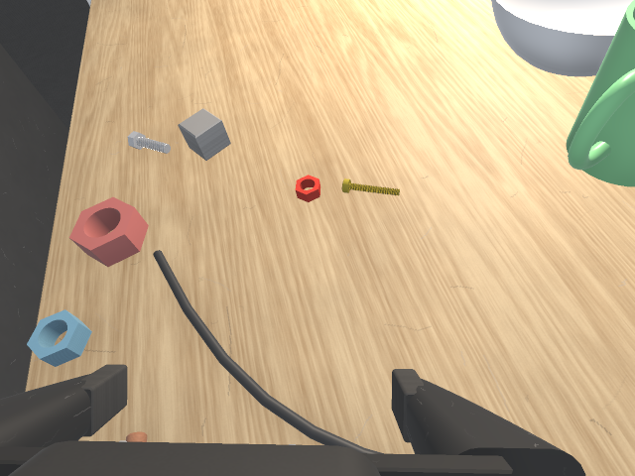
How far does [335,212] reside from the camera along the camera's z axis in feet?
0.89

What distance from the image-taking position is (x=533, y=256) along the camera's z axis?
0.762 feet

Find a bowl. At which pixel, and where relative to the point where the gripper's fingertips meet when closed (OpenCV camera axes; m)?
(559, 42), offset (0.183, -0.185, 0.124)

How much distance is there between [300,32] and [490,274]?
31.9cm

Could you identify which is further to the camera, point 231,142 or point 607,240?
point 231,142

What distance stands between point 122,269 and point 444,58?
12.30 inches

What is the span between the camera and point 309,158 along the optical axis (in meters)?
0.30

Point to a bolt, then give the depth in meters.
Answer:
[368,188], 0.271 meters

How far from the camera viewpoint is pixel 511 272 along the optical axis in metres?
0.23

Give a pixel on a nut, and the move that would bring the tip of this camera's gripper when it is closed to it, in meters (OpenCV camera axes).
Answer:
[53, 332], offset (-0.135, 0.002, 0.092)

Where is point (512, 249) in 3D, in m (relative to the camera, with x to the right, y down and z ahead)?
(0.114, 0.007, 0.237)

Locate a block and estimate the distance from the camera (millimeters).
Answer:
[204, 134], 303 millimeters

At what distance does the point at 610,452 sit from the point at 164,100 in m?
0.40

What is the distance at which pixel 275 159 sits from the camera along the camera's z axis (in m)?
0.31

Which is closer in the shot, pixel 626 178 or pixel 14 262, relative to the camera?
pixel 626 178

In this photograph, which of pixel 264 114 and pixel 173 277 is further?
pixel 264 114

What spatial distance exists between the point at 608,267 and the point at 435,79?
7.84 inches

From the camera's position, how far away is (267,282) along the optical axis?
0.25 m

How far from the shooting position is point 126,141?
0.35 metres

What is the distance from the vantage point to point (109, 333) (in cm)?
24.0

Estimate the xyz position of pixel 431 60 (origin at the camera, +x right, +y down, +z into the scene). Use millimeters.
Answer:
(100, -156, 356)
